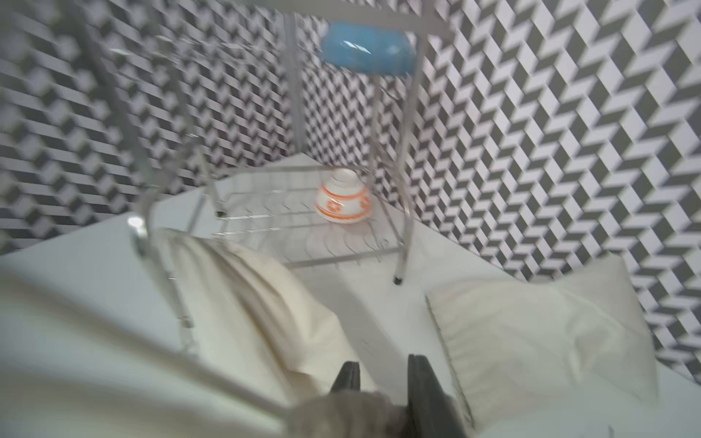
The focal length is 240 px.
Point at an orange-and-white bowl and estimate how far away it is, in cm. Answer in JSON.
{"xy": [344, 201], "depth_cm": 45.3}
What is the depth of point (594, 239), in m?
0.35
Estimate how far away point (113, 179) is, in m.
0.50
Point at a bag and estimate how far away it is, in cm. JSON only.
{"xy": [246, 304], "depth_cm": 19.5}
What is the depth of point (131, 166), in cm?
50.5
